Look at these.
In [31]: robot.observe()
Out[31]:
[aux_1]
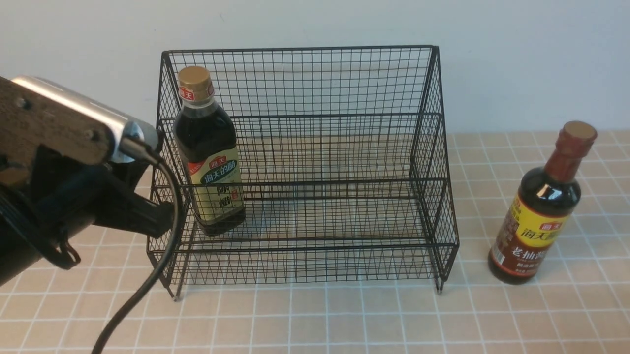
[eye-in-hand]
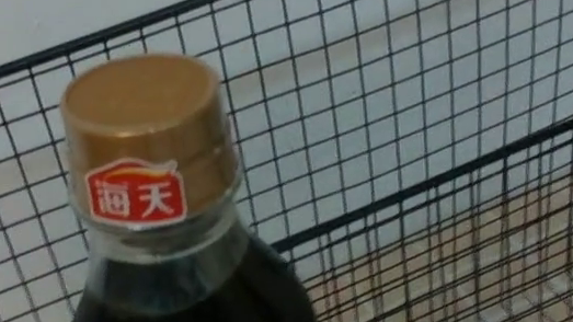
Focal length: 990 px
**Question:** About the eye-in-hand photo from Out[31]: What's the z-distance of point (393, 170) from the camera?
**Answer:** Point (393, 170) sits about 0.55 m away.

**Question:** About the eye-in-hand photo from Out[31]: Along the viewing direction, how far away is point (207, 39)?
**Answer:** Roughly 0.47 m from the viewpoint.

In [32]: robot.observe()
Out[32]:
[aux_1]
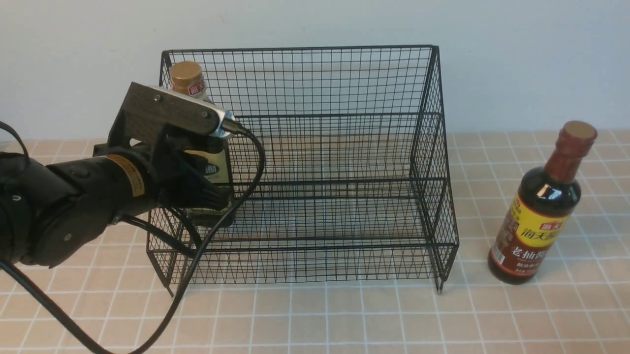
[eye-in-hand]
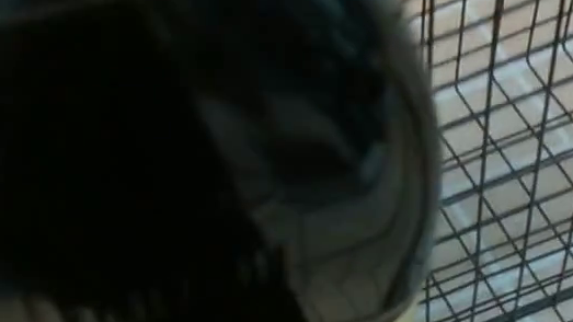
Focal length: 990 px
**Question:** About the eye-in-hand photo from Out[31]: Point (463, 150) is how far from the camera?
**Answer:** Depth: 0.58 m.

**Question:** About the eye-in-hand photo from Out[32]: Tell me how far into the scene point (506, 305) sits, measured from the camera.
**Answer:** 0.33 m or so.

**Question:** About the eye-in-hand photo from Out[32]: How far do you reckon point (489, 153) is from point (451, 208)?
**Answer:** They're about 0.03 m apart.

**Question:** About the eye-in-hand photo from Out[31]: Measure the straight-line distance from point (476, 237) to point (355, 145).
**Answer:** ~0.11 m

